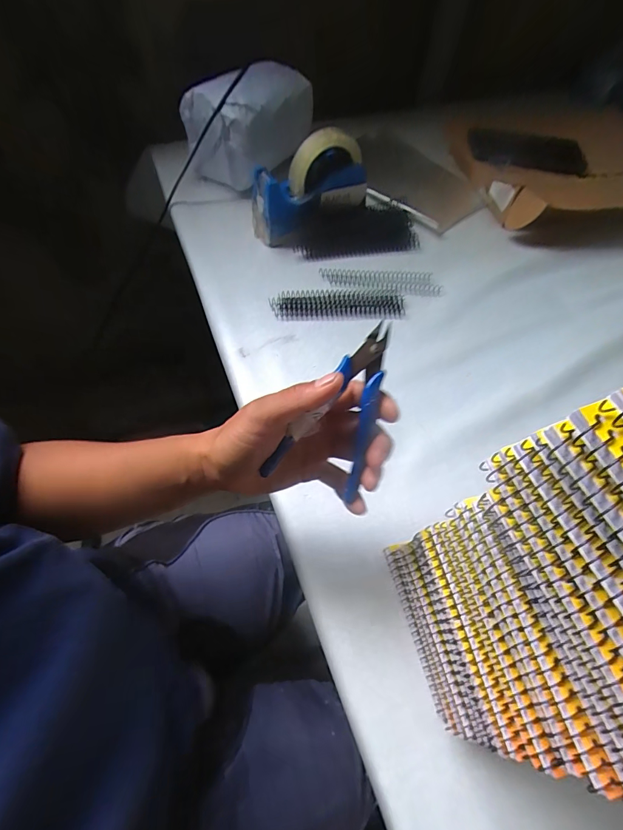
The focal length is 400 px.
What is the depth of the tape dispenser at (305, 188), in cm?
54.6
